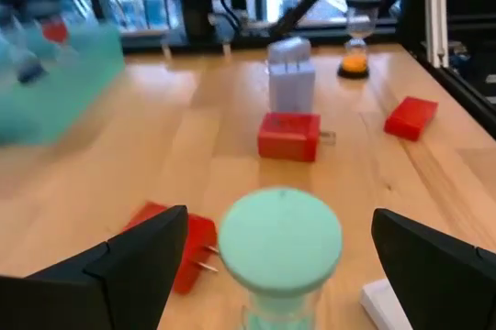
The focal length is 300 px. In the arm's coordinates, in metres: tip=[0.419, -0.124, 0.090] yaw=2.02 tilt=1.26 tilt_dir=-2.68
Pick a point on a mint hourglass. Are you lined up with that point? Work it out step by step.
Mint hourglass: at (282, 240)
Going straight down, the gripper lands at: (278, 219)
Gap right in the picture ≈ 0.001 m
Gap up in the picture ≈ -0.008 m
Picture right, in the arm's axes = (cos(yaw), sin(yaw)) = (cos(2.02), sin(2.02)) = (-0.434, 0.901)
Picture up, in the arm's axes = (-sin(yaw), cos(yaw)) = (-0.901, -0.434)
Move = gap right × picture right + gap up × picture up = 0.001 × (-0.434, 0.901) + (-0.008) × (-0.901, -0.434) = (0.007, 0.004) m
New position = tip + move = (0.419, -0.124) + (0.007, 0.004) = (0.426, -0.120) m
Distance to move = √(0.007² + 0.004²) = 0.008 m
Lined up (within 0.02 m)? 0.008 < 0.02, so yes
